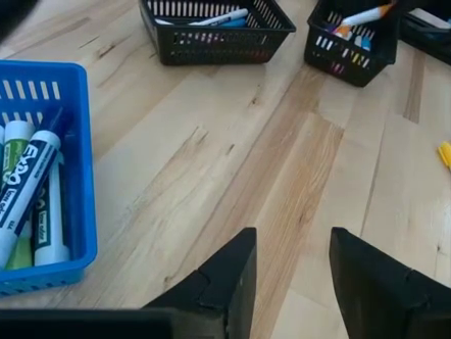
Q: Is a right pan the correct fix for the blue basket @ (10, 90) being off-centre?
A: No
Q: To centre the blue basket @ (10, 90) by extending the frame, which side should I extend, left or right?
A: Left
